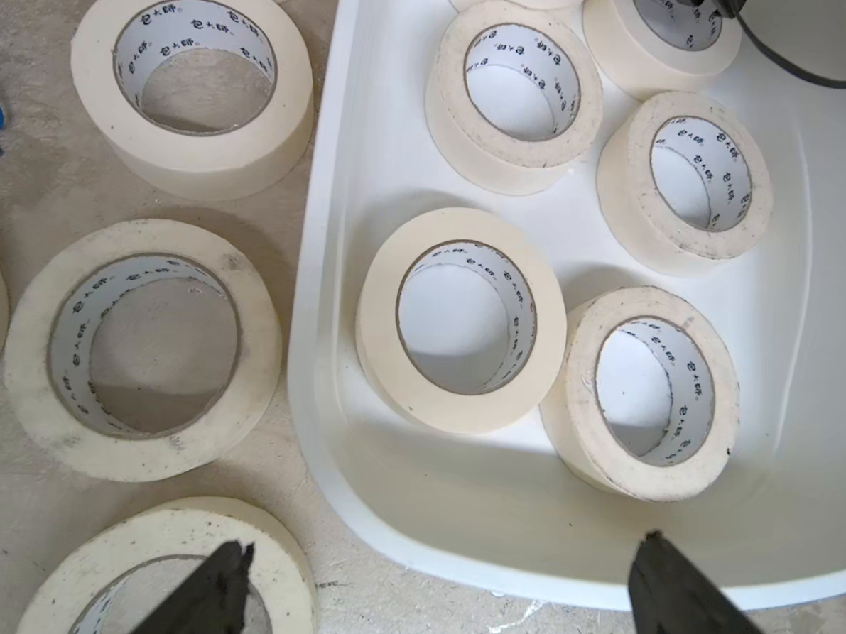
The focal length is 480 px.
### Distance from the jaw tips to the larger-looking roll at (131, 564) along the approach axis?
6.9 centimeters

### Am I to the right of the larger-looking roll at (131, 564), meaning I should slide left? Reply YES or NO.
YES

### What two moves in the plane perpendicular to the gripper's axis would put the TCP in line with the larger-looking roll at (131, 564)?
left 13.3 centimeters, down 9.5 centimeters

